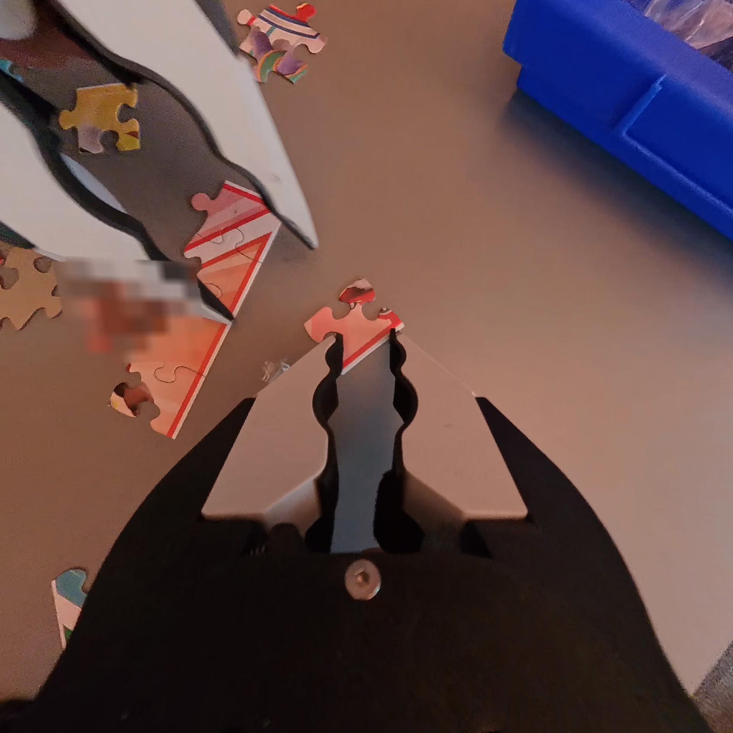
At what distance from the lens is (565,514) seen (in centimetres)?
6.3

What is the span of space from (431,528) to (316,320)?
0.113 metres

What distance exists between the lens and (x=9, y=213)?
86 millimetres

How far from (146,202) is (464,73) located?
18.6 centimetres

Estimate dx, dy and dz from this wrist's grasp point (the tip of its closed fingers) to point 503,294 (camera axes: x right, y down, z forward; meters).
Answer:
(0.069, -0.022, 0.004)

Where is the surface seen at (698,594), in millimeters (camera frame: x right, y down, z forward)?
(151, 104, 140)

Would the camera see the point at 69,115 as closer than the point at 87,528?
No

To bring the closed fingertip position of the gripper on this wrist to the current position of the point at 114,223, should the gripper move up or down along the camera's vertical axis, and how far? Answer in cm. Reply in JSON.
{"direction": "up", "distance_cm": 3.1}

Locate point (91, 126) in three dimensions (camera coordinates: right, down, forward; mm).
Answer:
(-152, -132, 170)

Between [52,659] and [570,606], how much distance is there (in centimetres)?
22.6

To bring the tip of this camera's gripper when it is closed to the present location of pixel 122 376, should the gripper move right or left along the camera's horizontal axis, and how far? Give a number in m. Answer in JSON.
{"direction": "left", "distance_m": 0.125}

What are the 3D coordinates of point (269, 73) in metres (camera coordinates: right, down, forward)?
(-0.054, -0.162, 0.170)

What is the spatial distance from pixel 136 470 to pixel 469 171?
228mm

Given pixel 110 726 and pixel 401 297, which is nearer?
pixel 110 726

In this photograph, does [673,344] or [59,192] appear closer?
[59,192]

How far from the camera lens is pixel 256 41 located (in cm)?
17.2

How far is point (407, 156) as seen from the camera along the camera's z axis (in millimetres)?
164

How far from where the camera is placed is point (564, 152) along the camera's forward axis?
0.162 m

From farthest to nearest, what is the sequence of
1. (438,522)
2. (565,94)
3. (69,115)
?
(69,115)
(565,94)
(438,522)

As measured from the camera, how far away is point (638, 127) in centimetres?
12.7

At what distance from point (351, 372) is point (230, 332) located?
0.066 metres

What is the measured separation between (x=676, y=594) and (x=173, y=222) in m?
0.305

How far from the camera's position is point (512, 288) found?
0.513ft

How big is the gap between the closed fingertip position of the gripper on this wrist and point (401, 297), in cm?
2.7

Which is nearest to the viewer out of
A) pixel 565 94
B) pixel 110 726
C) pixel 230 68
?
pixel 110 726

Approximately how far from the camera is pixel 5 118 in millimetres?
76

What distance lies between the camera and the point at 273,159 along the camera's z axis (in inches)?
4.26
